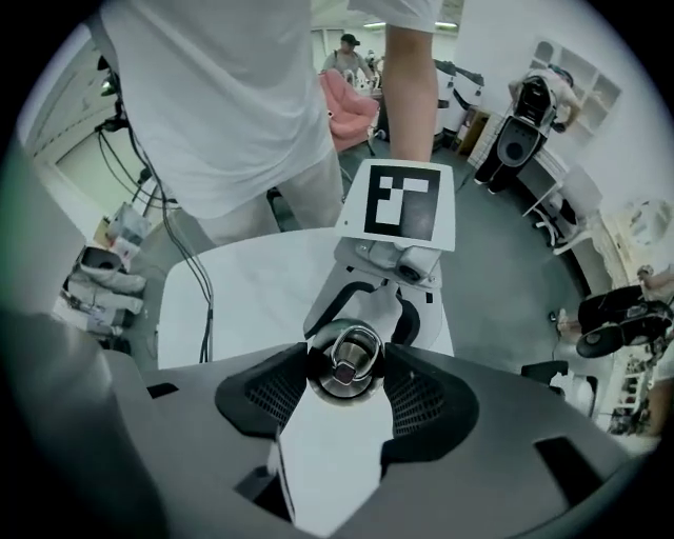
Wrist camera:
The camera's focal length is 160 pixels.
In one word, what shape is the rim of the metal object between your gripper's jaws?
Round
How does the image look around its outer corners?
Dark, with fisheye distortion
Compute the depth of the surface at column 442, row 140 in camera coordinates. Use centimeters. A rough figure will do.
177 centimetres
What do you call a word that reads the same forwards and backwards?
A palindrome
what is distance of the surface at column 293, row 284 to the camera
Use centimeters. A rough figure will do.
26 centimetres
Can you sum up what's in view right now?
My gripper's dark jaws are around a shiny metal object above a white table, with another gripper-like device bearing a black-and-white marker facing me and several people in the room behind.
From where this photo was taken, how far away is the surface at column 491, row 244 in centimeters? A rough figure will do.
111 centimetres
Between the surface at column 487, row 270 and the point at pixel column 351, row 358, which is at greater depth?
the surface at column 487, row 270
